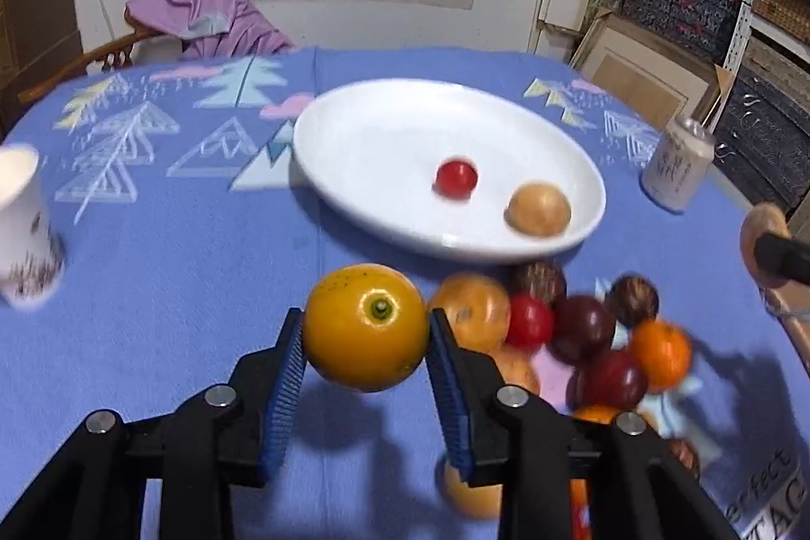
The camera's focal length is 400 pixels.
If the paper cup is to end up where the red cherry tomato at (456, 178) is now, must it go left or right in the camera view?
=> right
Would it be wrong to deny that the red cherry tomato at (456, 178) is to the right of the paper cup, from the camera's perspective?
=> yes
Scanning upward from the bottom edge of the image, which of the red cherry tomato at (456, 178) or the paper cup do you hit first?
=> the paper cup
